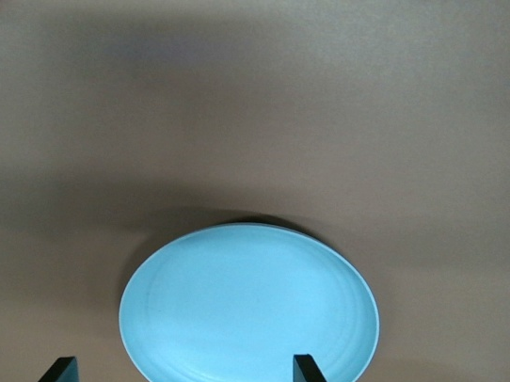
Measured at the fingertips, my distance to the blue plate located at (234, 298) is 0.132 m.
